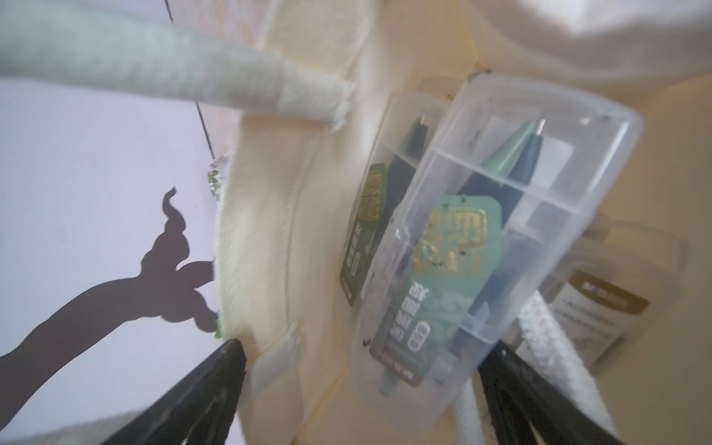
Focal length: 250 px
### From the camera, how far is the point at (107, 268)?
In this image, the depth of the point at (107, 268) is roughly 30 cm.

### Quick one: the point at (524, 417) or the point at (81, 288), which is farther out from the camera?
Looking at the point at (81, 288) and the point at (524, 417), the one further back is the point at (81, 288).

### What's the depth of the point at (198, 145) in this frame?
The estimated depth of the point at (198, 145) from the camera is 39 cm.

### What distance separates the point at (498, 371) from the camera?
The camera is separated from the point at (498, 371) by 8 cm.

### How far back from the lens is the point at (211, 373)?
The camera sees the point at (211, 373) at a depth of 8 cm.

